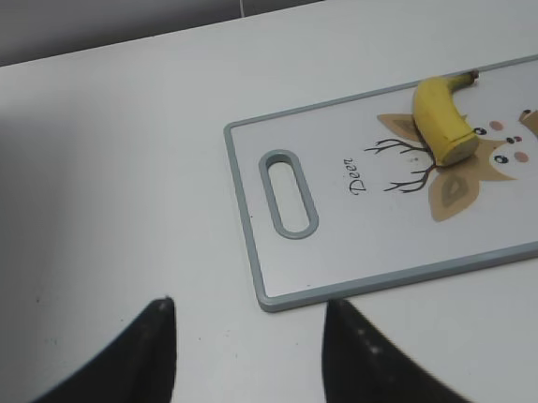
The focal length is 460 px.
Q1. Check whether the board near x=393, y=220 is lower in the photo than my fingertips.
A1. No

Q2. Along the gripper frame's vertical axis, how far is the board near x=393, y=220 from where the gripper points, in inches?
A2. Down: 2.9 inches

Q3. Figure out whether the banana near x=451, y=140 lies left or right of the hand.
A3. Right

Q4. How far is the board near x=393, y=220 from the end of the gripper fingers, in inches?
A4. 11.9 inches

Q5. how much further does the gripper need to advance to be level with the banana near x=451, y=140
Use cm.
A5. 29.6 centimeters

